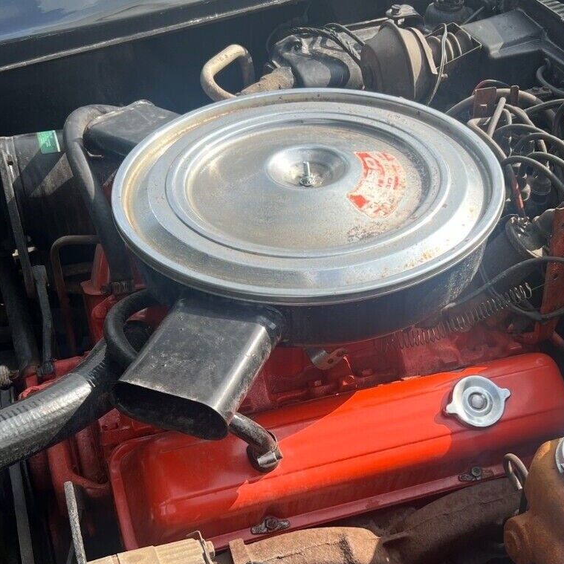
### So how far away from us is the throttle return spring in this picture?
109 centimetres.

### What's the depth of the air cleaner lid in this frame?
97 centimetres.

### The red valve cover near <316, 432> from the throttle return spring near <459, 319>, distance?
20 centimetres.

